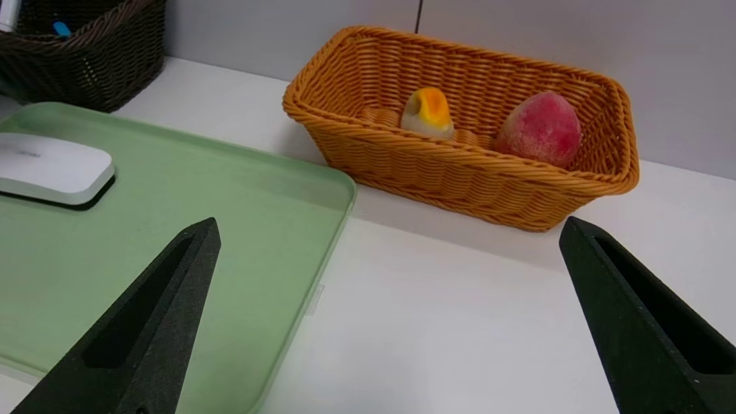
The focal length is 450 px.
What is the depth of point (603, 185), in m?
0.326
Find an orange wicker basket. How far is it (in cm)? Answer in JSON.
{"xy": [347, 94], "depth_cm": 48.7}
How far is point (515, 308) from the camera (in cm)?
35.4
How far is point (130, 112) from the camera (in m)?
0.506
